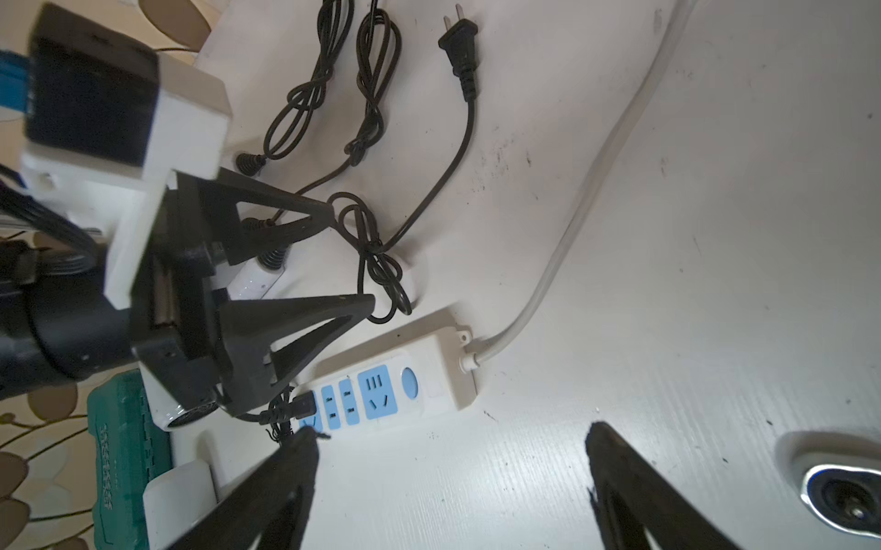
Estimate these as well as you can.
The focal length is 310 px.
Q1. how far away is the power strip from the gripper's fingertips in x, y and z? use mm and camera axes x right, y down, z forward, measuring from the fingertips.
A1. (-26, 25, 124)

Q2. Give the coordinates of the black plug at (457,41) relative to where the fingertips meet when the gripper is closed, in mm, camera axes x right, y down, z forward.
A2. (8, -206, 128)

